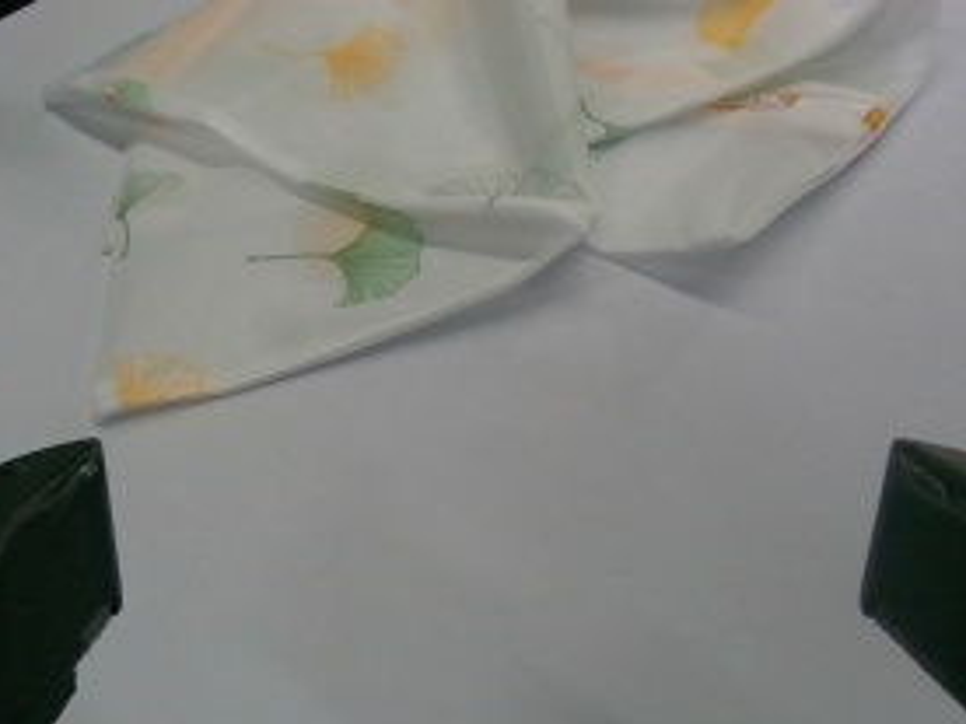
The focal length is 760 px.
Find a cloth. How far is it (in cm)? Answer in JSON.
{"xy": [383, 148], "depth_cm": 29.4}
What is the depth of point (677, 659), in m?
0.159
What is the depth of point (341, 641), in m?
0.173
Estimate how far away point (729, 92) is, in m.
0.271
